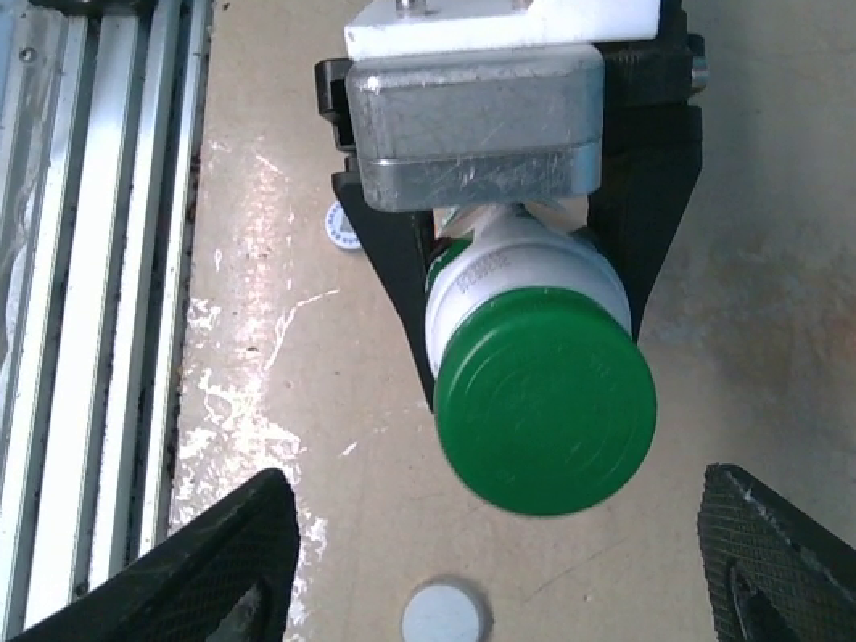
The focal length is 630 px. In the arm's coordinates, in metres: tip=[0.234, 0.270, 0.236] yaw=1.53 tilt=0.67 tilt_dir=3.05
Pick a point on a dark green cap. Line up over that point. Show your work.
Dark green cap: at (546, 403)
Going straight down, the gripper lands at: (496, 486)
Offset right in the image ≈ 0.008 m
Offset up in the image ≈ 0.015 m
Image right, in the arm's axes = (cos(yaw), sin(yaw)) = (cos(1.53), sin(1.53)) = (0.041, 0.999)
Image up, in the arm's axes = (-sin(yaw), cos(yaw)) = (-0.999, 0.041)
Move = offset right · image right + offset up · image up = 0.008 · (0.041, 0.999) + 0.015 · (-0.999, 0.041) = (-0.015, 0.009) m
Target = tip + move = (0.234, 0.270) + (-0.015, 0.009) = (0.219, 0.279) m
Distance to move = √((-0.015)² + 0.009²) = 0.017 m
Lined up before the move (within 0.02 m)? 0.017 < 0.02, so yes
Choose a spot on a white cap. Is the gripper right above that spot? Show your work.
White cap: at (444, 620)
Going straight down, the gripper lands at: (496, 486)
Offset right in the image ≈ -0.018 m
Offset up in the image ≈ -0.087 m
Image right, in the arm's axes = (cos(yaw), sin(yaw)) = (cos(1.53), sin(1.53)) = (0.041, 0.999)
Image up, in the arm's axes = (-sin(yaw), cos(yaw)) = (-0.999, 0.041)
Move = offset right · image right + offset up · image up = -0.018 · (0.041, 0.999) + (-0.087) · (-0.999, 0.041) = (0.086, -0.022) m
Target = tip + move = (0.234, 0.270) + (0.086, -0.022) = (0.320, 0.248) m
Distance to move = √(0.086² + (-0.022)²) = 0.089 m
Lined up (within 0.02 m)? 0.089 ≥ 0.02, so no
